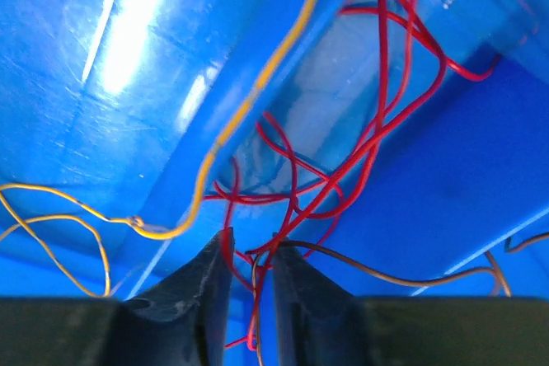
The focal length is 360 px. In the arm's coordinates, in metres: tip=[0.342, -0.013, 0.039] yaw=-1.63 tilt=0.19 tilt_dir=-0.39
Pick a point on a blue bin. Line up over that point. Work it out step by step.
Blue bin: at (102, 84)
Going straight down, the gripper lands at: (248, 205)
Error right in the picture ~ -0.052 m
Error up in the picture ~ 0.058 m
Picture right, in the arm's axes = (cos(yaw), sin(yaw)) = (cos(-1.63), sin(-1.63)) = (-0.059, -0.998)
Picture up, in the arm's axes = (-sin(yaw), cos(yaw)) = (0.998, -0.059)
Move = error right * picture right + error up * picture up = -0.052 * (-0.059, -0.998) + 0.058 * (0.998, -0.059) = (0.061, 0.048) m
Goal = tip + move = (0.342, -0.013) + (0.061, 0.048) = (0.403, 0.035) m
Length of the move = sqrt(0.061**2 + 0.048**2) = 0.078 m
Lined up before the move (within 0.02 m)? 0.078 >= 0.02, so no
